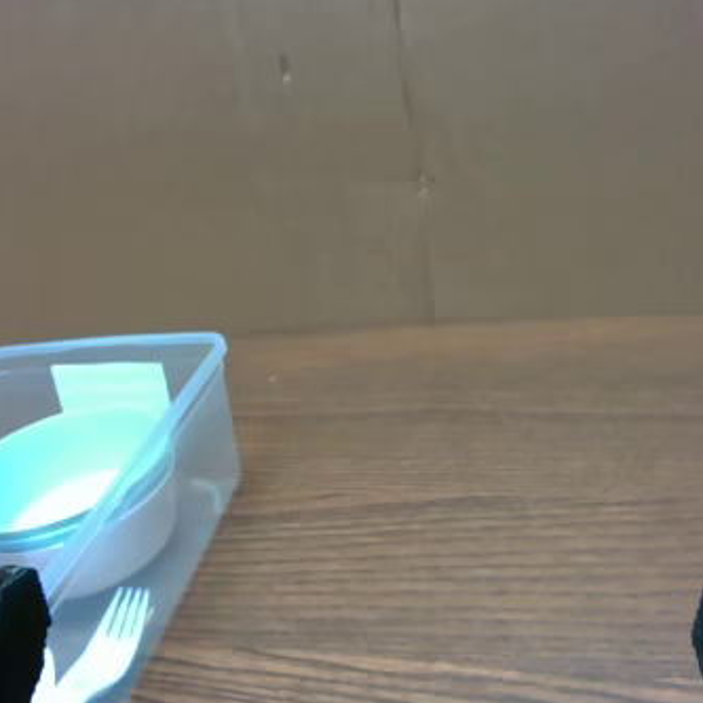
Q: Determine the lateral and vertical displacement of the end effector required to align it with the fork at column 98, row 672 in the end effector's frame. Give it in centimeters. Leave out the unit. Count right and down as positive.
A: -12.1, 18.9
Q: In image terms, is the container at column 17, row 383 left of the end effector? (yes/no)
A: Yes.
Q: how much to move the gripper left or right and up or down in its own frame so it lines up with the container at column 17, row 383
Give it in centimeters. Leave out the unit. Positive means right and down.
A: -23.3, 13.6
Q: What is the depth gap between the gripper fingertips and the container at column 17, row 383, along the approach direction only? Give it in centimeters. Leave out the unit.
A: 33.6
